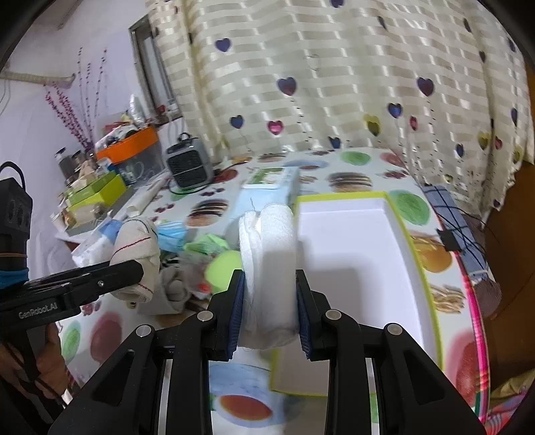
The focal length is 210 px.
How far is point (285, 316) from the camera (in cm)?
9.3
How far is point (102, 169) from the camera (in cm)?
63.8
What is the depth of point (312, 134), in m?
0.609
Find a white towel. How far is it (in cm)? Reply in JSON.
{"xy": [270, 322], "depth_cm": 9.3}
